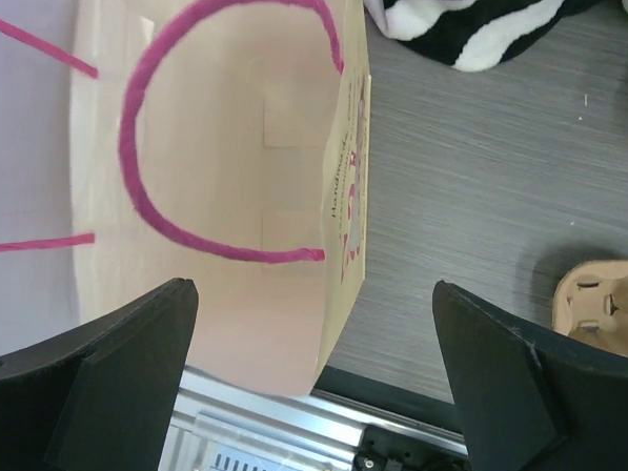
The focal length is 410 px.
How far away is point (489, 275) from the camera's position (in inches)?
16.44

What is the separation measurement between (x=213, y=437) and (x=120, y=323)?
17.15 inches

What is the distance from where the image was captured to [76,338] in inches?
3.57

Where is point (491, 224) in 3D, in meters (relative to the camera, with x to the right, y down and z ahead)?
(0.180, -0.011, 0.413)

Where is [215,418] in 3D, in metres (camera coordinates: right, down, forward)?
(-0.113, 0.209, 0.470)

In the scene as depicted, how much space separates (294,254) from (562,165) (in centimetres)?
28.4

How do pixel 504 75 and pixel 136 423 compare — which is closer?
pixel 136 423

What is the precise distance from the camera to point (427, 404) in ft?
1.444

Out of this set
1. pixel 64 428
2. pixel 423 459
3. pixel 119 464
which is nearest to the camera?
pixel 64 428

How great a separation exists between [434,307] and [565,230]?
331mm

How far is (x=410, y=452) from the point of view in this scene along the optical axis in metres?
0.444

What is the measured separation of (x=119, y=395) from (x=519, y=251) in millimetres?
406

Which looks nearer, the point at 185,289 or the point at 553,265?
the point at 185,289

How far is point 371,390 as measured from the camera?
447mm

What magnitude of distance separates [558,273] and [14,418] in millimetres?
452

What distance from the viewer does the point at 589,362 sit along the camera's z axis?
0.072 metres

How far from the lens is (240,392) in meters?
0.463

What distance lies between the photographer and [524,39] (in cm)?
37.6

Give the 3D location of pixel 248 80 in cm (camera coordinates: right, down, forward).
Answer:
(-6.4, -15.4, 41.0)

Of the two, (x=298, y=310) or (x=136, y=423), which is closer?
(x=136, y=423)

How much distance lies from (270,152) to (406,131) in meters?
0.141

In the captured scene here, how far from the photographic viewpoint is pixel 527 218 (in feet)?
1.336

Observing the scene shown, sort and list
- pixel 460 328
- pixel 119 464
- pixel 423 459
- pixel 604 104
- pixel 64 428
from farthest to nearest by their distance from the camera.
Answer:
pixel 423 459, pixel 604 104, pixel 460 328, pixel 119 464, pixel 64 428
